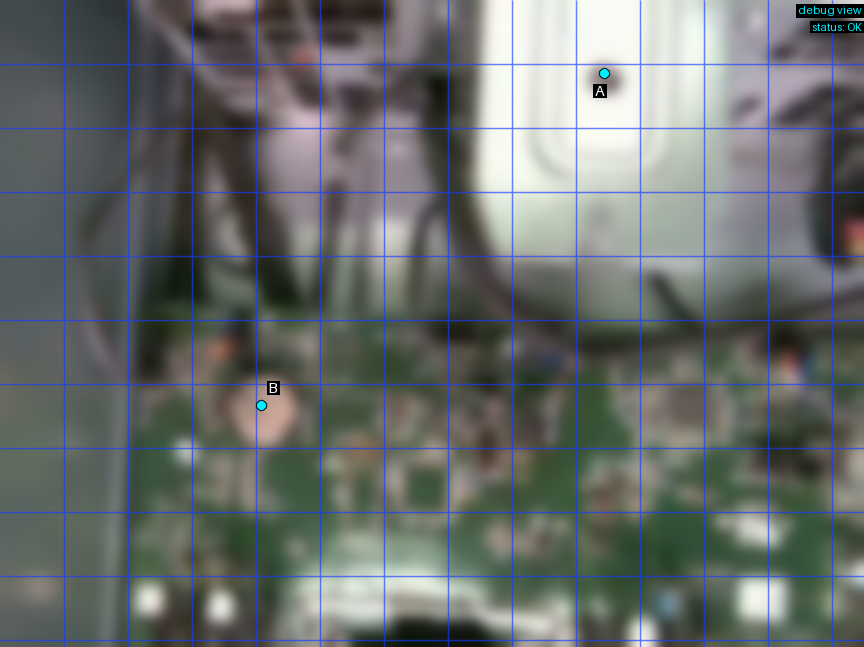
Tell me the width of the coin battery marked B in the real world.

Somewhere near 0.9 inches.

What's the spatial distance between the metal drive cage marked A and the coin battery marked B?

5.2 inches

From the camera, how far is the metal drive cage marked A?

Somewhere near 6.0 inches.

